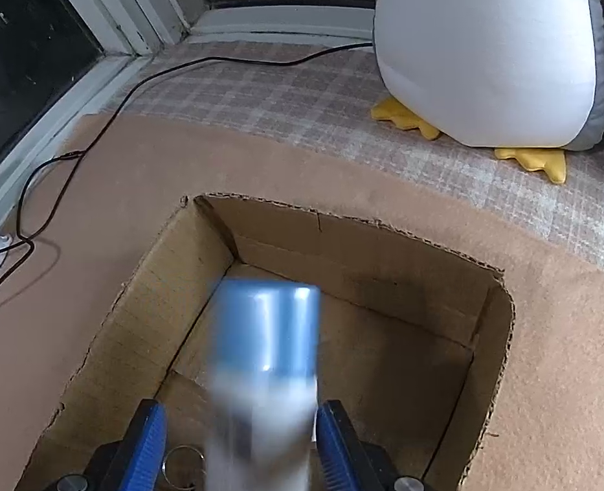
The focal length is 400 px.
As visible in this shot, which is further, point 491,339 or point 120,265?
point 120,265

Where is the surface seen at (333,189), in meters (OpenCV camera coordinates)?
(0.022, -0.038, 0.272)

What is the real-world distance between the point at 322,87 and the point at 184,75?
0.179 m

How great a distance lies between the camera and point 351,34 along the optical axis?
1.213 ft

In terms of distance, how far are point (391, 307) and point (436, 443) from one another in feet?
0.234

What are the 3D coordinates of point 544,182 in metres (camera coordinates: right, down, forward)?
(0.171, -0.049, 0.241)

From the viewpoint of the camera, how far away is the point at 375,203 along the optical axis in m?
0.258

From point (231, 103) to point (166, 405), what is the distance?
0.277 m

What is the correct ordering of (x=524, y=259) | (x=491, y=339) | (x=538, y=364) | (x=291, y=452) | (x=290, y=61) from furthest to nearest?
1. (x=290, y=61)
2. (x=524, y=259)
3. (x=538, y=364)
4. (x=491, y=339)
5. (x=291, y=452)

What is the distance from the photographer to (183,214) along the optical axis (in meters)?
0.204

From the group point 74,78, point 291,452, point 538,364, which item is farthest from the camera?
point 74,78

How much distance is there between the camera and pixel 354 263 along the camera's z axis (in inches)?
7.65

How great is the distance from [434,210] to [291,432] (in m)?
0.179

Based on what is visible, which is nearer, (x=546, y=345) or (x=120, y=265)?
(x=546, y=345)

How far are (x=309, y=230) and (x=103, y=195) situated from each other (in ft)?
0.768

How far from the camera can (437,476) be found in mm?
136

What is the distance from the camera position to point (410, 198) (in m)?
0.254

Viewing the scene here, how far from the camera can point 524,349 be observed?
186 millimetres

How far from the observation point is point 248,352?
0.115 metres

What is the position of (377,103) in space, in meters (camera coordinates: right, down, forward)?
(0.065, -0.119, 0.315)

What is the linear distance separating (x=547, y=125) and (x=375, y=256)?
0.157m

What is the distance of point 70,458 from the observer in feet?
0.532

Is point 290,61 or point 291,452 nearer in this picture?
point 291,452
